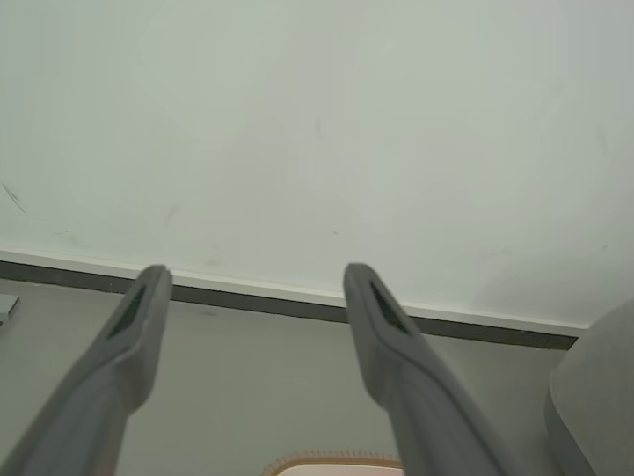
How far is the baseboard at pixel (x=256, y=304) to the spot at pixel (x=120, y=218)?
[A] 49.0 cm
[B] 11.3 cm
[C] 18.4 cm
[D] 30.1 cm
[D] 30.1 cm
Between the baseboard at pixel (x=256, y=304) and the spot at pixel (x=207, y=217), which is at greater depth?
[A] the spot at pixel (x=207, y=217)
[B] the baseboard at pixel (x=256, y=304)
[B] the baseboard at pixel (x=256, y=304)
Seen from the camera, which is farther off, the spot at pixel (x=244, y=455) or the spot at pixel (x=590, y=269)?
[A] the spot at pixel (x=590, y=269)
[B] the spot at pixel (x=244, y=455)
[A] the spot at pixel (x=590, y=269)
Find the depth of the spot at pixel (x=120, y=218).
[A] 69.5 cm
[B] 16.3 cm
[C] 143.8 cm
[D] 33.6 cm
[A] 69.5 cm
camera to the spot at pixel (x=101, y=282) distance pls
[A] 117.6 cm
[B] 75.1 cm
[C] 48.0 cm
[B] 75.1 cm
